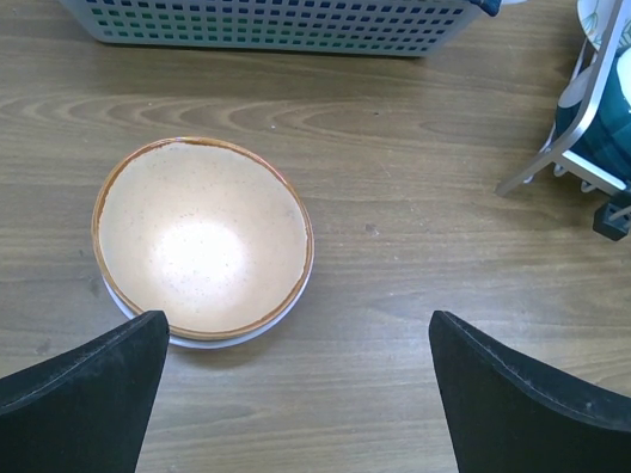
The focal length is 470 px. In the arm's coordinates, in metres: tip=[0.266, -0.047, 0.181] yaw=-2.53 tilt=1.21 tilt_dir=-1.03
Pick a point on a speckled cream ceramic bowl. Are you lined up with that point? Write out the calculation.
Speckled cream ceramic bowl: at (201, 231)
Going straight down, the gripper lands at: (264, 374)
Gap right in the image ~ -0.043 m
Gap up in the image ~ 0.085 m
Image right, in the arm's axes = (cos(yaw), sin(yaw)) = (cos(-2.53), sin(-2.53)) = (-0.819, -0.574)
Image up, in the arm's axes = (-sin(yaw), cos(yaw)) = (0.574, -0.819)
Move = gap right * image right + gap up * image up = -0.043 * (-0.819, -0.574) + 0.085 * (0.574, -0.819) = (0.084, -0.045) m
Goal = tip + move = (0.266, -0.047) + (0.084, -0.045) = (0.350, -0.092) m
Length of the move = sqrt(0.084**2 + (-0.045)**2) = 0.095 m
Lined up (within 0.02 m)? 0.095 >= 0.02, so no
